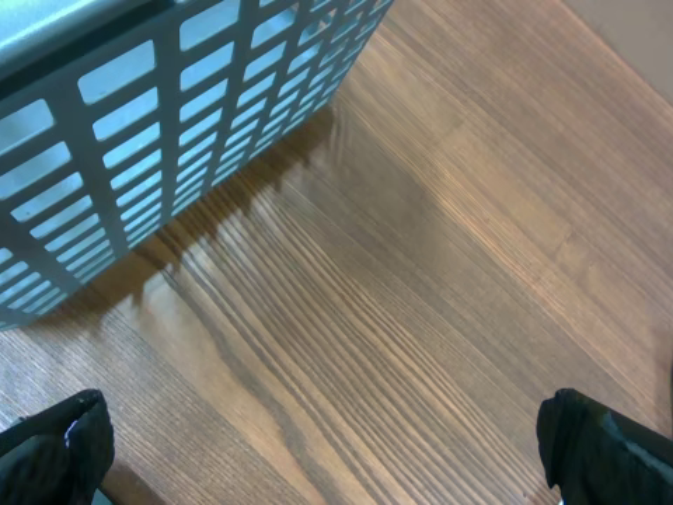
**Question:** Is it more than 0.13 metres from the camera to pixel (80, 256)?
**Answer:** yes

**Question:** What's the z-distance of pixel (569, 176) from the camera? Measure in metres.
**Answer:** About 0.504 metres.

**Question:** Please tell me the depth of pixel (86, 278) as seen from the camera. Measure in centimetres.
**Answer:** 30.6 centimetres, roughly.

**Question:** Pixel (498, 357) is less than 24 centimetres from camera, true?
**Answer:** no

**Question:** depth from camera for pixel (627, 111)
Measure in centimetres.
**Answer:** I'd estimate 56.7 centimetres.

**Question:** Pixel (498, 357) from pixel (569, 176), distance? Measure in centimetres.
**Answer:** 23.2 centimetres

